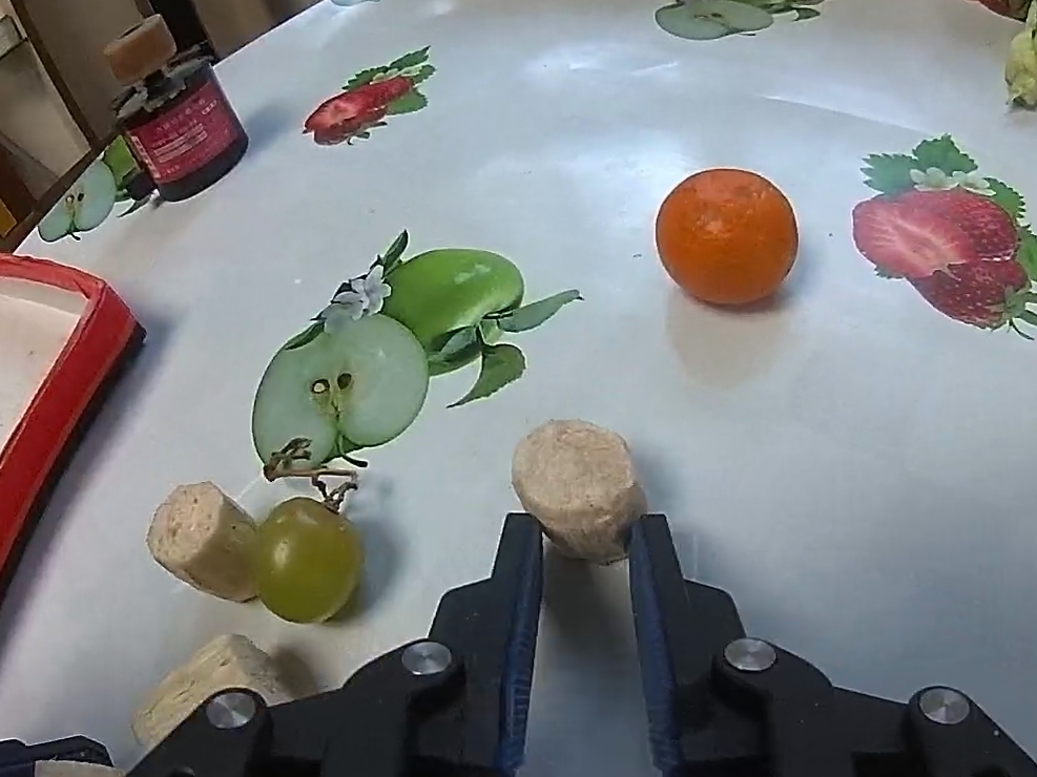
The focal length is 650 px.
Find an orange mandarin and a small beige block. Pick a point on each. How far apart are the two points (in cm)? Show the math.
Orange mandarin: pixel (727, 234), depth ≈ 15.1 cm
Small beige block: pixel (577, 494), depth ≈ 11.7 cm
Offset across the image ≈ 6.6 cm
Depth offset = 15.1 - 11.7 = 3.4 cm
Total distance = sqrt(offset across the image^2 + depth offset^2) = sqrt(6.6^2 + 3.4^2) = 7.4 cm
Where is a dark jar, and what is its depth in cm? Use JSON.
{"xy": [186, 134], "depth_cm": 25.6}
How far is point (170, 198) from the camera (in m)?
0.278
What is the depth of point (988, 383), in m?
0.140
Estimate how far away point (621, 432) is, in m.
0.152
